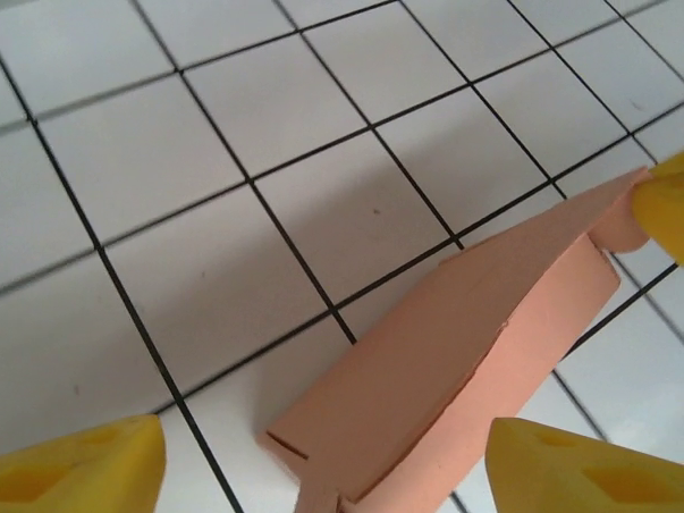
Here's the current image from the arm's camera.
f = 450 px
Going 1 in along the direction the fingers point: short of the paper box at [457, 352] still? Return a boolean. True
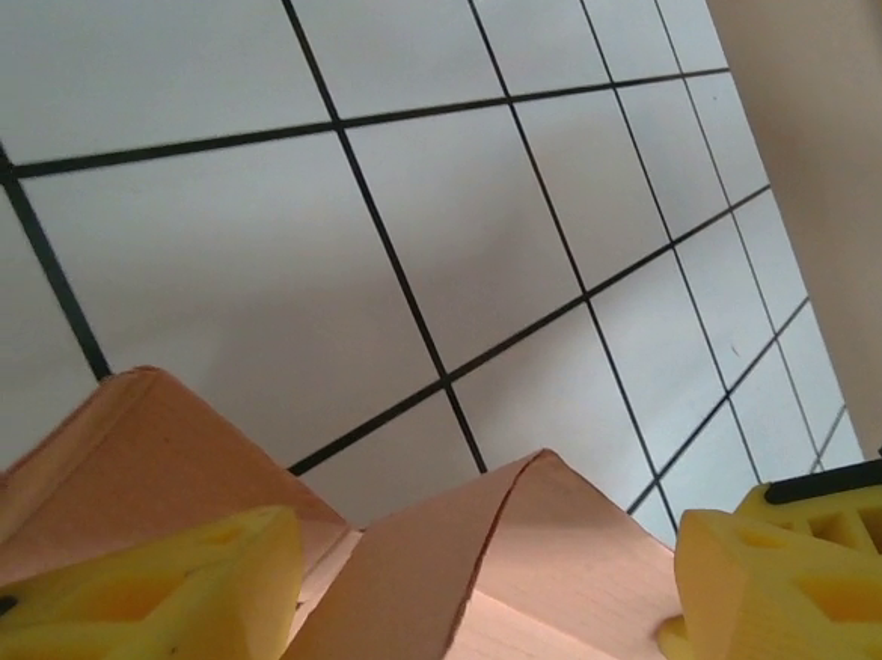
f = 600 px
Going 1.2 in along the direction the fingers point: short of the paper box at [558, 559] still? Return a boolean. False
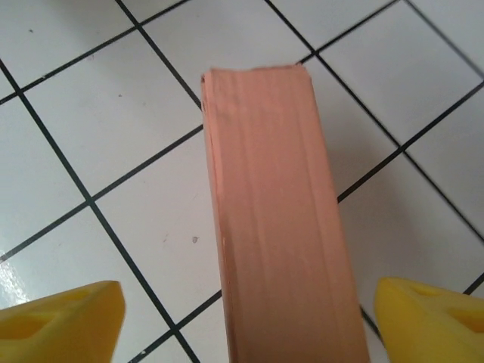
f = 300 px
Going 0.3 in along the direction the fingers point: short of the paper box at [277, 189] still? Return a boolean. True
